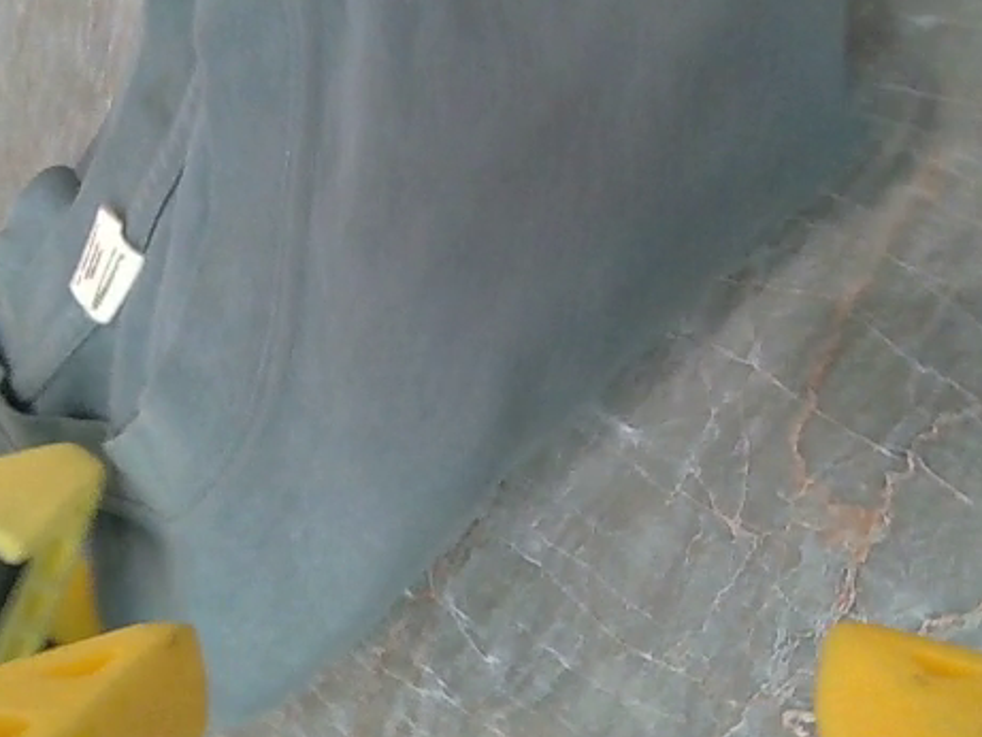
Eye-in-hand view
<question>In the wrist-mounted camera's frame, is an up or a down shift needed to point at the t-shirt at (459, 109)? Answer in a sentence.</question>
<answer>To point straight at the t-shirt, the robot's hand shifts in its camera picture up.</answer>
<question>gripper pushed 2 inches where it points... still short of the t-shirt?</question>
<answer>Yep</answer>
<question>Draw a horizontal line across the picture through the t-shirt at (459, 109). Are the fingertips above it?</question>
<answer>Nope.</answer>
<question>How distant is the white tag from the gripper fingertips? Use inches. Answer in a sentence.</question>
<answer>The white tag sits 7.8 inches from the gripper's fingertips.</answer>
